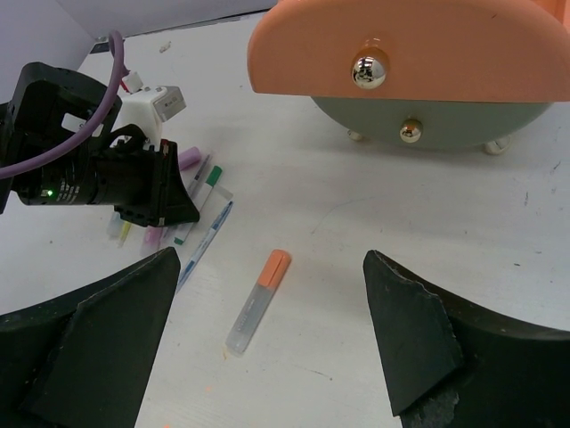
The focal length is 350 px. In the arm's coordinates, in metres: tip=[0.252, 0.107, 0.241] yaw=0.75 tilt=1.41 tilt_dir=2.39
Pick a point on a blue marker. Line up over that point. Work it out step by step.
Blue marker: at (218, 222)
Where the gripper would land: (365, 345)
Offset right in the picture ≈ -0.175 m
Offset up in the picture ≈ 0.163 m
Picture right, in the arm's axes = (cos(yaw), sin(yaw)) = (cos(0.75), sin(0.75)) = (0.732, 0.682)
Picture up, in the arm's axes = (-sin(yaw), cos(yaw)) = (-0.682, 0.732)
Move = offset right × picture right + offset up × picture up = -0.175 × (0.732, 0.682) + 0.163 × (-0.682, 0.732) = (-0.239, 0.000) m
New position = tip + move = (0.252, 0.107) + (-0.239, 0.000) = (0.013, 0.107) m
Length of the move = √((-0.239)² + 0.000²) = 0.239 m
Already lined up (within 0.02 m)? 0.239 ≥ 0.02, so no
